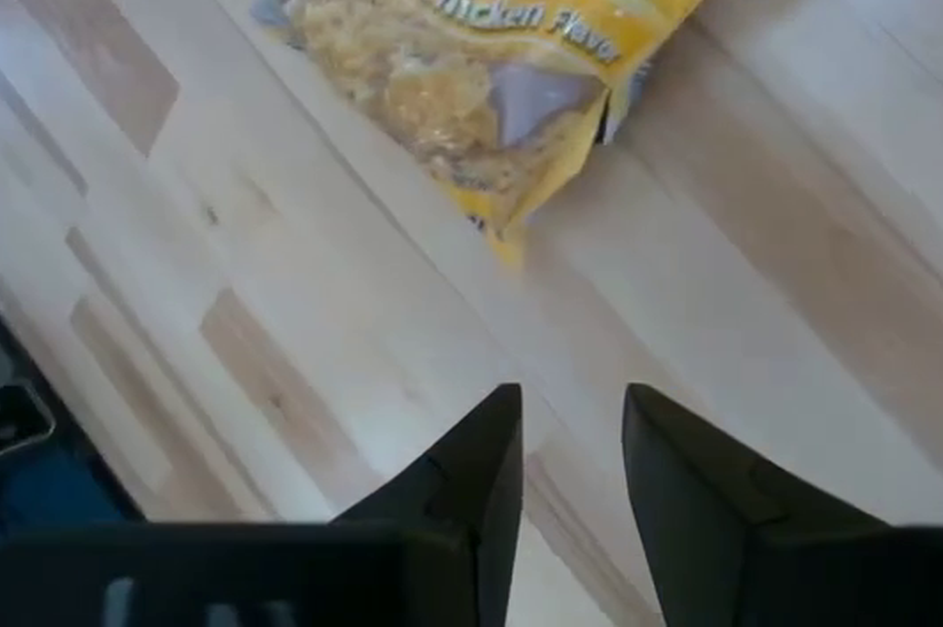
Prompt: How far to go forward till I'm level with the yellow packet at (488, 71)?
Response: About 73 millimeters

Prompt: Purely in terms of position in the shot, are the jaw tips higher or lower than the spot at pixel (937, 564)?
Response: Higher

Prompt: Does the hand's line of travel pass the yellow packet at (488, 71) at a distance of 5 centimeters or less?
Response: No

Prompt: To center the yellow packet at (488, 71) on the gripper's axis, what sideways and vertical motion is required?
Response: 19 millimeters to the left and 63 millimeters up

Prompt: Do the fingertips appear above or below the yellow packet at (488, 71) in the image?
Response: Below

